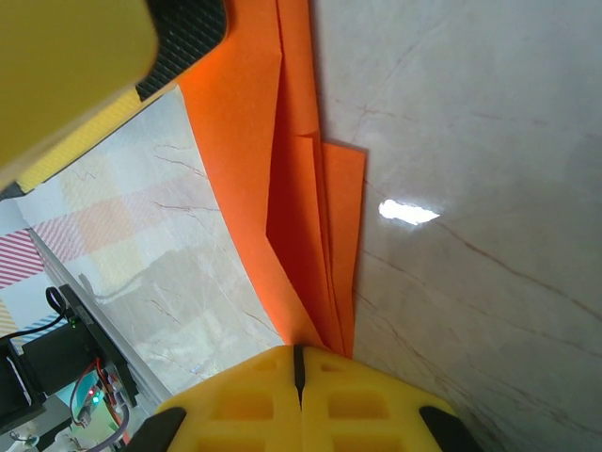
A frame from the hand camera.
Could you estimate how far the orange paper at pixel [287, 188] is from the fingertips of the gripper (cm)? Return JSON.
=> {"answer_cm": 4.8}
